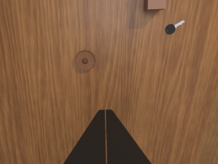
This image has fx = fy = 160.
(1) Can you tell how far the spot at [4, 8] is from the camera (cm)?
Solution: approx. 38.2 cm
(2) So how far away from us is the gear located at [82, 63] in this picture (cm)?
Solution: approx. 40.9 cm
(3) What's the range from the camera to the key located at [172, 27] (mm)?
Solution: approx. 389 mm
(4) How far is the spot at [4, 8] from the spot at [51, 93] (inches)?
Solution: approx. 9.0 in
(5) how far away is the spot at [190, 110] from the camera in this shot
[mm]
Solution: approx. 462 mm
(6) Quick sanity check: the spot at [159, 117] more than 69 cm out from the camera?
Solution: no
